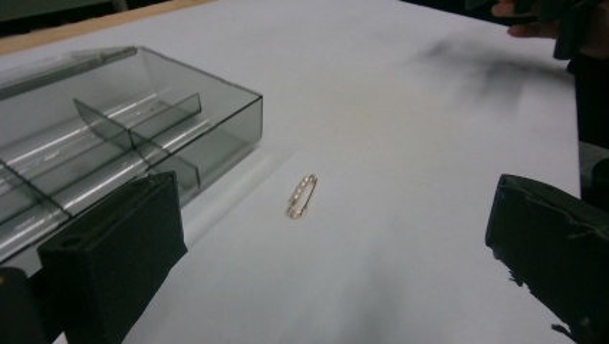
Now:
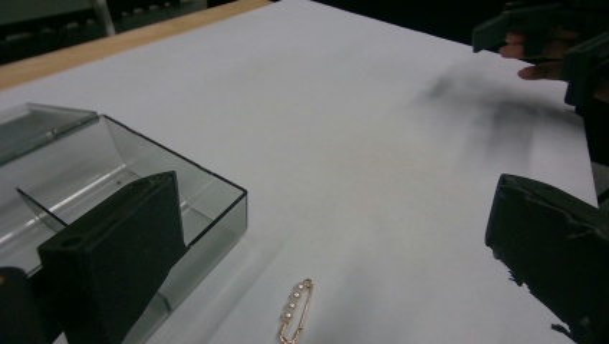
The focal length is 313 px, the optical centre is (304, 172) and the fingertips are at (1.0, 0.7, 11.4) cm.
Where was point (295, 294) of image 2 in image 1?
[302, 184]
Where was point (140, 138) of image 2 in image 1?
[172, 63]
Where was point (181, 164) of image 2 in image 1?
[206, 81]
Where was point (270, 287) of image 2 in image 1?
[281, 180]
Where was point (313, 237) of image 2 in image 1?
[318, 149]
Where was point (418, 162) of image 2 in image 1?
[413, 103]
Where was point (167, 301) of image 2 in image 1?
[198, 176]
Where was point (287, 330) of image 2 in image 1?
[296, 207]
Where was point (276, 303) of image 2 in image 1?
[285, 190]
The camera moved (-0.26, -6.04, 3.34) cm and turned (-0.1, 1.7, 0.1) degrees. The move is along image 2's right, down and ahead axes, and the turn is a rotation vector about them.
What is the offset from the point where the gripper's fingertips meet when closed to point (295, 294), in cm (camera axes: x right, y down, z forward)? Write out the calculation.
In image 1: (302, 184)
Lens distortion: small
Corrected for the turn = (302, 184) rotated by (0.1, -1.7, -0.1) degrees = (293, 183)
Parallax in y = 183 − 294 = -111 px
Pixels from centre = 183 − 172 = 11 px
Depth = (focal length × move down − pixels from centre × move ahead) ÷ parallax = (313 × (-6.04) − 11 × 3.34) ÷ (-111) = (-1890.52 − 36.74) ÷ (-111) = -1927.26 ÷ (-111) = 17.4 cm
Right of the camera = (x − centre x) × depth ÷ focal length = (295 − 304) × 17.4 ÷ 313 = -0.5 cm
Down from the camera = (y − centre y) × depth ÷ focal length = (294 − 172) × 17.4 ÷ 313 = 6.8 cm
From the fingertips = (right, down, depth) − fingertips = (-0.5, 6.8, 17.4) − (1.0, 0.7, 11.4) = (-1.5, 6.1, 6.0) cm
If I closed now, would that point be between the fingertips? no
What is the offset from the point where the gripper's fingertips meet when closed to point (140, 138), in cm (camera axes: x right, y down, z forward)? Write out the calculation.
In image 1: (172, 63)
Lens distortion: small
Corrected for the turn = (172, 63) rotated by (0.1, -1.7, -0.1) degrees = (161, 61)
Parallax in y = 61 − 138 = -77 px
Pixels from centre = 61 − 172 = -111 px
Depth = (focal length × move down − pixels from centre × move ahead) ÷ parallax = (313 × (-6.04) − (-111) × 3.34) ÷ (-77) = (-1890.52 − (-370.74)) ÷ (-77) = -1519.78 ÷ (-77) = 19.7 cm
Right of the camera = (x − centre x) × depth ÷ focal length = (140 − 304) × 19.7 ÷ 313 = -10.3 cm
Down from the camera = (y − centre y) × depth ÷ focal length = (138 − 172) × 19.7 ÷ 313 = -2.1 cm
From the fingertips = (right, down, depth) − fingertips = (-10.3, -2.1, 19.7) − (1.0, 0.7, 11.4) = (-11.3, -2.8, 8.3) cm
If I closed now, would that point be between the fingertips? no
